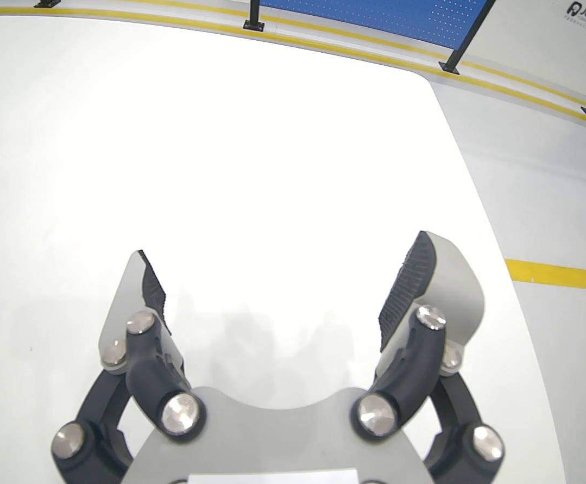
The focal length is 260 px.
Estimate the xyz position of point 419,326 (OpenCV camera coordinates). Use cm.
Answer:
(3.4, 2.3, 7.3)

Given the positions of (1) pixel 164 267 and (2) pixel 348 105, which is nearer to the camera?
(1) pixel 164 267

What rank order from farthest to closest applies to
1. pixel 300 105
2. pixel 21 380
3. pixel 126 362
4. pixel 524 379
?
1. pixel 300 105
2. pixel 524 379
3. pixel 21 380
4. pixel 126 362

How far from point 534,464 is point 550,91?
3.129 meters

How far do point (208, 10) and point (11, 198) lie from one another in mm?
1838

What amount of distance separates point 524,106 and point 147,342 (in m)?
2.798

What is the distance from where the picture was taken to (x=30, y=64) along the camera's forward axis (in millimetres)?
298

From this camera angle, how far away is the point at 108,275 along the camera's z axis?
0.192 metres

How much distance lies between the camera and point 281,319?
195 millimetres

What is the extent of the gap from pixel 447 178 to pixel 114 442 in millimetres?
346

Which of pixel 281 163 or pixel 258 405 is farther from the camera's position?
pixel 281 163

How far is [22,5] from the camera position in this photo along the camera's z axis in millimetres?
1235

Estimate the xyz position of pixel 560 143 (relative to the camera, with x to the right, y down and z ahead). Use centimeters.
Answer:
(187.4, -67.6, 166.4)

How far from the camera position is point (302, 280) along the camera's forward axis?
0.695 feet

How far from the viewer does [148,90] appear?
0.302m

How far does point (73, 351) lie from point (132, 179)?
14.5 cm

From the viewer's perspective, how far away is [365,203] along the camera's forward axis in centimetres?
26.1

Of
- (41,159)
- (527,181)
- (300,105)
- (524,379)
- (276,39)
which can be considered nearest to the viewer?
(524,379)

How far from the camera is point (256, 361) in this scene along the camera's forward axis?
0.180 meters

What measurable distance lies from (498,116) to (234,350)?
7.642 feet

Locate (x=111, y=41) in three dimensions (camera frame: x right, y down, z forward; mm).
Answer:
(-269, -293, 342)

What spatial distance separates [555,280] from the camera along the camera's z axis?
3.251 ft

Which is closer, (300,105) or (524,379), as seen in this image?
(524,379)
